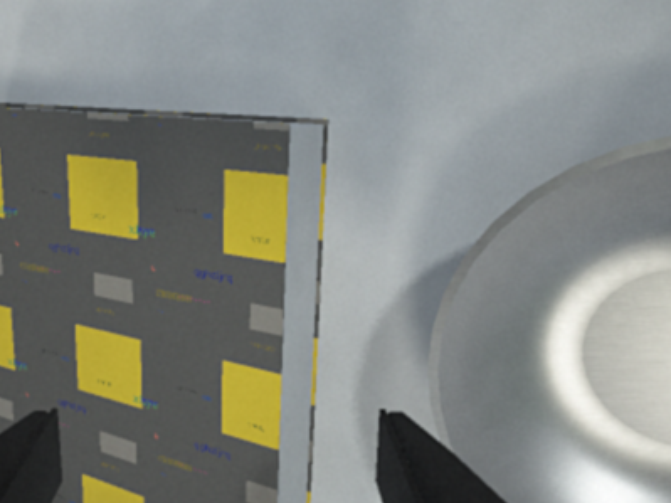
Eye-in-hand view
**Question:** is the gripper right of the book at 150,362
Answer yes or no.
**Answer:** yes

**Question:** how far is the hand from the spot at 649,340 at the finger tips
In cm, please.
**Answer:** 14.0

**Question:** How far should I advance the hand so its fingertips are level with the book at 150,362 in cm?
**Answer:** 10.2

